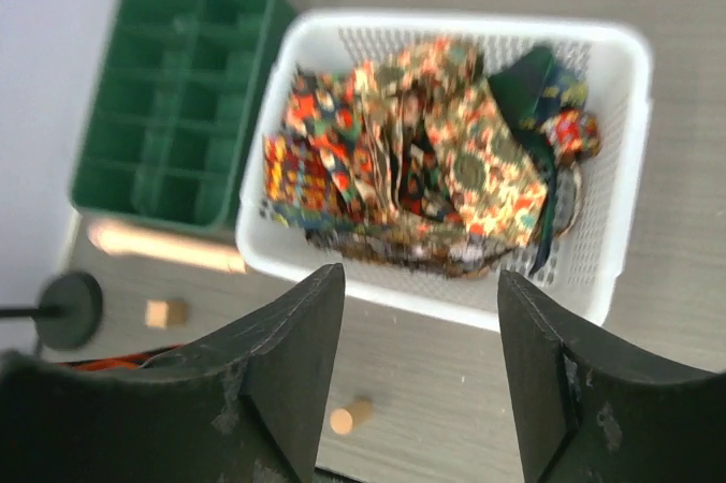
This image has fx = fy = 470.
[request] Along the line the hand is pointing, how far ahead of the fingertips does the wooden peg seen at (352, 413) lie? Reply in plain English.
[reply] Depth-wise, along the approach, the wooden peg seen at (352, 413) lies in front of the fingers by 66 mm.
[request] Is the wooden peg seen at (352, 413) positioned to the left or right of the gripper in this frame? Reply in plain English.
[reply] Relative to the end effector, the wooden peg seen at (352, 413) falls on the left.
